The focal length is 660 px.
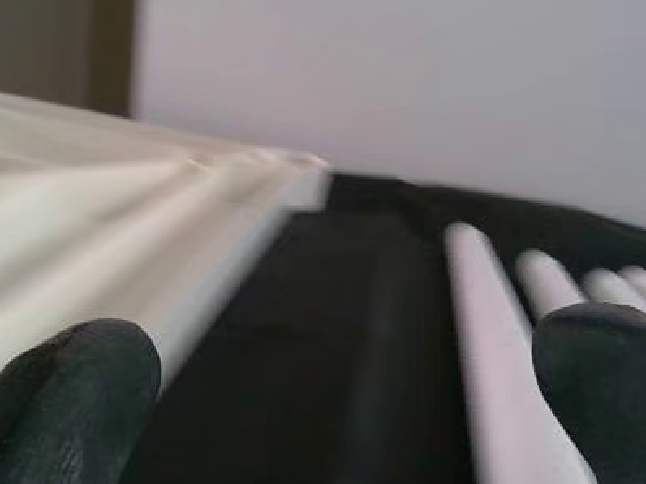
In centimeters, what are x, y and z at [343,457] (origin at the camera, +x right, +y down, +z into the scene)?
(0.8, 9.0, 27.3)

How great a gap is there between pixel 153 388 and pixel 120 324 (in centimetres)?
1.3

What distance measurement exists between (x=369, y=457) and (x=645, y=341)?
8.43 inches

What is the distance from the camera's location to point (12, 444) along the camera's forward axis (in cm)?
6.1

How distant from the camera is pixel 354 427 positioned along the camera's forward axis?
295mm

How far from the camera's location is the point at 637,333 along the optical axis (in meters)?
0.082

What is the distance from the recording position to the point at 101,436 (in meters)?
0.077

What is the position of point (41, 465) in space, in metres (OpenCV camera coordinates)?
(-0.028, 0.022, 0.063)

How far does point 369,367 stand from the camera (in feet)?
1.136

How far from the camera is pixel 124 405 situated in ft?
0.280

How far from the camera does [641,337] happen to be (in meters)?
0.081

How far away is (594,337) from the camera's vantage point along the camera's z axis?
8.7 centimetres

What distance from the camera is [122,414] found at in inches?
3.32

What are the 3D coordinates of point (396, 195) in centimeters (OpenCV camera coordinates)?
(6.5, -4.1, 58.8)
